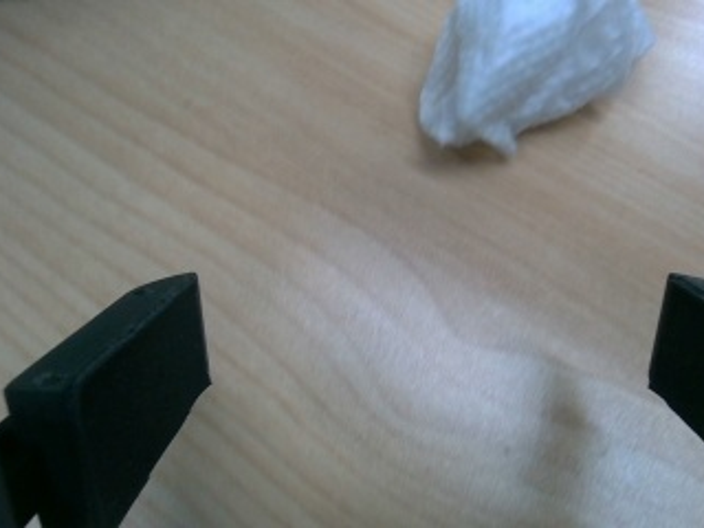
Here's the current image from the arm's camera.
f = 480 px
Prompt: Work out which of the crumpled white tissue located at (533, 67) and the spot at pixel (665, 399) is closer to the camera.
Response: The spot at pixel (665, 399)

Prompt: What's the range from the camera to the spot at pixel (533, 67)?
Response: Around 128 mm

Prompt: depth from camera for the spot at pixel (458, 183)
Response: Around 146 mm

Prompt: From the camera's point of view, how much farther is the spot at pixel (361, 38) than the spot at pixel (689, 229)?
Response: Around 42 mm

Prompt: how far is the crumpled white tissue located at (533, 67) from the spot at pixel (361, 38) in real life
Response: Around 73 mm

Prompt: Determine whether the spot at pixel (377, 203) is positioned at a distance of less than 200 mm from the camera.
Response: Yep

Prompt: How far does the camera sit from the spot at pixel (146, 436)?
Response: Around 74 mm

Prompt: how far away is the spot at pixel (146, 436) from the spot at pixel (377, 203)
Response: Around 92 mm

